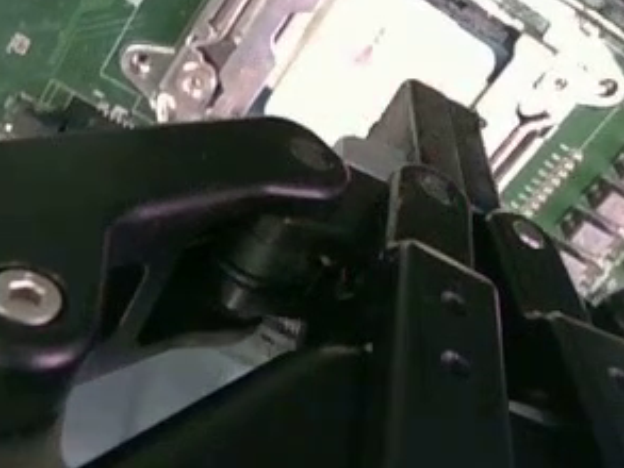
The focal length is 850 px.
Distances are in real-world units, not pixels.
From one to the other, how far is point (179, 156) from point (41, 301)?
0.031 metres

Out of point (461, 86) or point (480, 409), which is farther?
point (461, 86)

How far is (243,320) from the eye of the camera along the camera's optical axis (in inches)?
4.33

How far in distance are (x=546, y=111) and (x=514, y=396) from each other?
0.114 meters

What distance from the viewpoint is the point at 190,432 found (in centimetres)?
7.3

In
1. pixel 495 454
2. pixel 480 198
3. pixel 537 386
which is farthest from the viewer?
pixel 480 198

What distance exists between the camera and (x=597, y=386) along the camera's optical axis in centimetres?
8.9

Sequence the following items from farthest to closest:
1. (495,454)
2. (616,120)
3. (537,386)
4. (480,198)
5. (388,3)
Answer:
(616,120) → (388,3) → (480,198) → (537,386) → (495,454)

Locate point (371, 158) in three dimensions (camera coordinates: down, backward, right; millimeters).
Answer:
(-12, -131, 9)

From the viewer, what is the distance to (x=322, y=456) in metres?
0.076

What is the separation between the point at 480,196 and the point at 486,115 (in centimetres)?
7.3

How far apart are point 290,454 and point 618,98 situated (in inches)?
6.13

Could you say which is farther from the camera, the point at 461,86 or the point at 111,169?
the point at 461,86

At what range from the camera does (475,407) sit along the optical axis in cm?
7.9

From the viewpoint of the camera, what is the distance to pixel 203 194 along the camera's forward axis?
9.5 centimetres

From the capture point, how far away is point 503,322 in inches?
4.18

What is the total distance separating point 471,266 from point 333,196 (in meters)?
0.020

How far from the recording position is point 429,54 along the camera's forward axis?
0.188m

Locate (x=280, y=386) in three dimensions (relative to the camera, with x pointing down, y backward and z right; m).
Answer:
(0.014, -0.081, -0.003)

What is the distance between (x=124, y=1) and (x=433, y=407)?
0.474 ft

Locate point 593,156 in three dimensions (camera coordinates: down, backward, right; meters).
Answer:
(-0.020, -0.209, 0.071)

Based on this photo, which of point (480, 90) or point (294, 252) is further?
point (480, 90)

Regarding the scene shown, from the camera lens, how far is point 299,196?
0.342 ft
